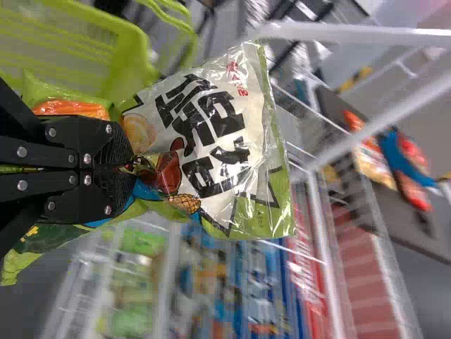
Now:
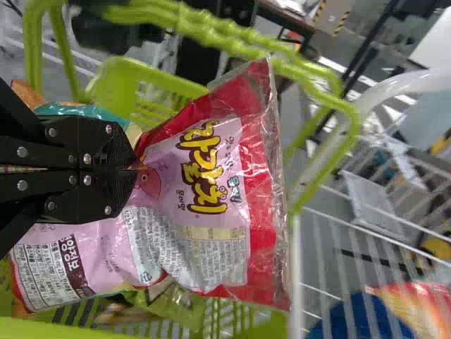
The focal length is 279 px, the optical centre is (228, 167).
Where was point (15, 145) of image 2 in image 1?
on the gripper
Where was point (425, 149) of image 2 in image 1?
[336, 88]
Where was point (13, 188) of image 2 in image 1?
on the gripper
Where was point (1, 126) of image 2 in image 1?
on the gripper
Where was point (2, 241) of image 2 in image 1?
on the gripper
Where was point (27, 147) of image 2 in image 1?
on the gripper
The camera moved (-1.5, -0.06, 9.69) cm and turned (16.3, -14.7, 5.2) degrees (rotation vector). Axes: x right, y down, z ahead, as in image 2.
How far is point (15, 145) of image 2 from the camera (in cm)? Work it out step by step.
In image 1: it moves with the camera, so can't triangulate
Estimated depth ≈ 9.5 cm
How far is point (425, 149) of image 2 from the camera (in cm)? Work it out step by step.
In image 1: (336, 88)
Lens distortion: small
With the camera's turn undone = (336, 88) rotated by (-16.3, 14.7, -5.2) degrees = (417, 151)
Disparity in x = 417 − 425 = -8 px, too small to triangulate
Estimated depth ≈ 203.1 cm
